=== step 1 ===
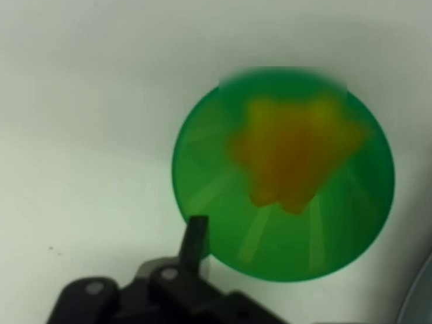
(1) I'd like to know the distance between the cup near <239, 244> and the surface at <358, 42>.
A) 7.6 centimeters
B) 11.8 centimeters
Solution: B
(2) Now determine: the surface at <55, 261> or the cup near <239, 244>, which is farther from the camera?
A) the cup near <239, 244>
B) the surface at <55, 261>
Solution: B
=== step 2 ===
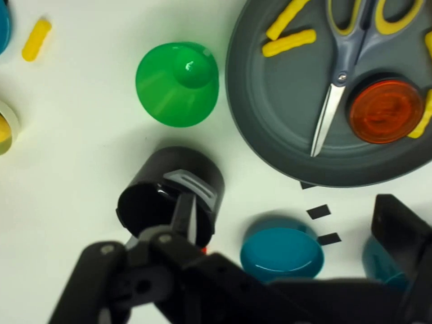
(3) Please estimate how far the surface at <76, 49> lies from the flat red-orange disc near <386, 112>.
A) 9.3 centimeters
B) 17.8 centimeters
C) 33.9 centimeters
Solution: C
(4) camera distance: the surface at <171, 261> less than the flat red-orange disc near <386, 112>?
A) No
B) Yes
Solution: B
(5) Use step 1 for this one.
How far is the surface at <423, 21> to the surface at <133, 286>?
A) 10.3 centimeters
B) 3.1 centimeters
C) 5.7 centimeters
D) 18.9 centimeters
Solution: D
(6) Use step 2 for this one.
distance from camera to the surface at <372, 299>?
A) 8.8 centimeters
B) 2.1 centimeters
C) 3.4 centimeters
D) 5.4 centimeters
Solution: A
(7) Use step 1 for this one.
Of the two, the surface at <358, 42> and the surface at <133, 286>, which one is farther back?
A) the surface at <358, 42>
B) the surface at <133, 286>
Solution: A
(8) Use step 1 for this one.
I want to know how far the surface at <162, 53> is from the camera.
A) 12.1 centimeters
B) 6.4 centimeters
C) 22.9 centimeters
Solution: C
